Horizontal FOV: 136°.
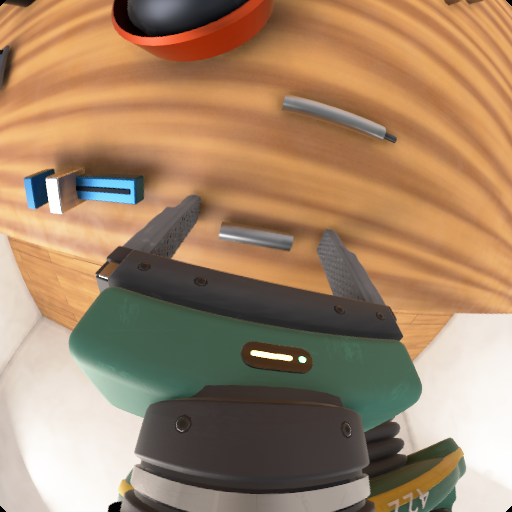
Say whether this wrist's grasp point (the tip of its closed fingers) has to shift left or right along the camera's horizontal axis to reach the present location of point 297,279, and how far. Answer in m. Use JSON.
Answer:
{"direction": "right", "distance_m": 0.037}

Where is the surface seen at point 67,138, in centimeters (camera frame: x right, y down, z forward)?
(-19.2, -12.0, 13.6)

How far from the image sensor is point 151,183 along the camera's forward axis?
166 mm

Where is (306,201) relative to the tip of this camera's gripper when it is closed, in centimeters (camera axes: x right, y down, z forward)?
(3.7, -1.8, -1.2)

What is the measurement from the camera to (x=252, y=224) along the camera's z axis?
184 mm

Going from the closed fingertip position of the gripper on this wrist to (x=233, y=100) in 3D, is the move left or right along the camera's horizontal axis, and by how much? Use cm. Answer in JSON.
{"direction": "left", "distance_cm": 2.2}

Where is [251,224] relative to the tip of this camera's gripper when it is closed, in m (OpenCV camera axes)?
(-0.009, 0.000, 0.001)

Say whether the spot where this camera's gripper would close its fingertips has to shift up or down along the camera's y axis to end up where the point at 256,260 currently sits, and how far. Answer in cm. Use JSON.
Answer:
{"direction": "down", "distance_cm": 3.2}

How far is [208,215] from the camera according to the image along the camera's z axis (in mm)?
181

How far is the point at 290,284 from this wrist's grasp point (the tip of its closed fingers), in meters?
0.072

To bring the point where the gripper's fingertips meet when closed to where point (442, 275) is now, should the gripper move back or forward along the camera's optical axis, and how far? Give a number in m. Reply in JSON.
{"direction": "forward", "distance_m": 0.022}

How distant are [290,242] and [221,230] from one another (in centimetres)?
5.7

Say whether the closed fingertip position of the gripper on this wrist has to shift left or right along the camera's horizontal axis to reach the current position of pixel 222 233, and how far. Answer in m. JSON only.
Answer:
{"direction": "left", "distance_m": 0.032}

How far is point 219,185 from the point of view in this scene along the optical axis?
16.7 centimetres

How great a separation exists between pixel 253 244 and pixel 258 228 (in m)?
0.014

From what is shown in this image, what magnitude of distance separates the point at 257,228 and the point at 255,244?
13mm

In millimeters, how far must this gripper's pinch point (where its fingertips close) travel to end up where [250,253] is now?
31

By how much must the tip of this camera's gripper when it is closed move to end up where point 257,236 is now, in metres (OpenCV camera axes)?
(-0.004, 0.012, -0.010)

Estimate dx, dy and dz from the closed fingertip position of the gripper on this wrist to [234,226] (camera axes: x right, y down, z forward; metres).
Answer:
(-0.022, 0.004, -0.010)

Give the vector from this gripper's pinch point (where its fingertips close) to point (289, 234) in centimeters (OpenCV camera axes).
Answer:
(2.3, 1.0, -0.6)
